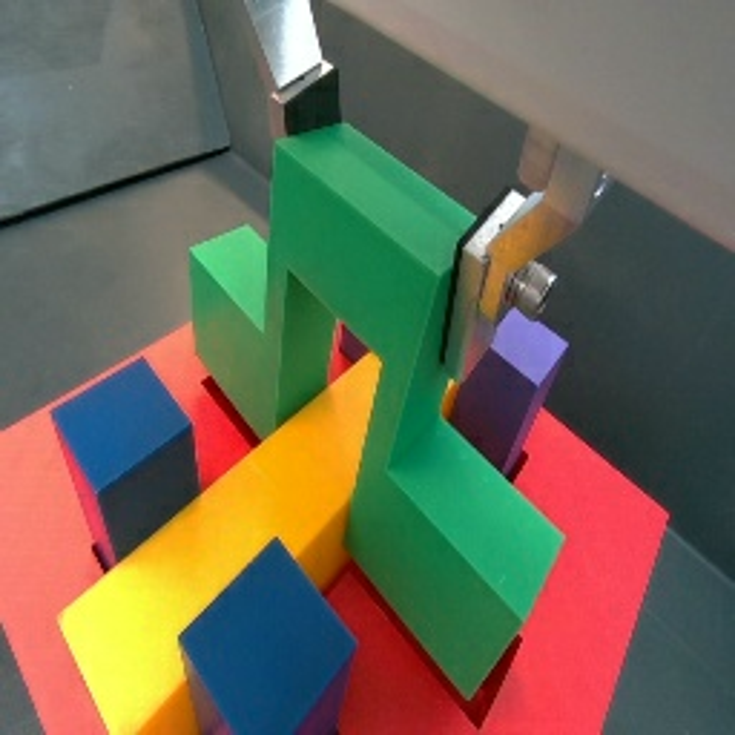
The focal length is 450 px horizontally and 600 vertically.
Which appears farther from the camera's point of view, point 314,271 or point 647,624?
point 647,624

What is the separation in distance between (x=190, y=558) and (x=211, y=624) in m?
0.04

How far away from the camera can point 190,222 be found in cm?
39.0

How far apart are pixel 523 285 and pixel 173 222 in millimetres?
346

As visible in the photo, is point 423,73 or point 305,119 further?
point 423,73

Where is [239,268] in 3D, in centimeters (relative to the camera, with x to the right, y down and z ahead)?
(-4.9, -3.0, 18.4)

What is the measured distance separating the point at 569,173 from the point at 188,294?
0.30 metres

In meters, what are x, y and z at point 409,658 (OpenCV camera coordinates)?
(0.018, 0.079, 0.160)

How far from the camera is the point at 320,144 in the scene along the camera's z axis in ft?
0.43

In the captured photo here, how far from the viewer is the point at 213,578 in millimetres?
137

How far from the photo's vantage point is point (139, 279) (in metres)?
0.34

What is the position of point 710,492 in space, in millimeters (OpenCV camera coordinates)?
(210, 56, 265)

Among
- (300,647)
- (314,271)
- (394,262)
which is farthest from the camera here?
(314,271)

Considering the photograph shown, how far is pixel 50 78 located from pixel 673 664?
1.769 feet

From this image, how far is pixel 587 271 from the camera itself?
0.29 meters

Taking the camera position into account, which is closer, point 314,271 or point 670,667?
point 314,271

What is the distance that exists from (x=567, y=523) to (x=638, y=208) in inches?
6.15

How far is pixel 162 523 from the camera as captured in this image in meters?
0.15

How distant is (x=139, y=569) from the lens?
0.442ft

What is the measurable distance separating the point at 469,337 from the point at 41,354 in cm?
28.2

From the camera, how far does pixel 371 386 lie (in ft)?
0.67

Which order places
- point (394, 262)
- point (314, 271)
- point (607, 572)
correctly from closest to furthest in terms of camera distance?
point (394, 262)
point (314, 271)
point (607, 572)

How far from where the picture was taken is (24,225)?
0.35 m
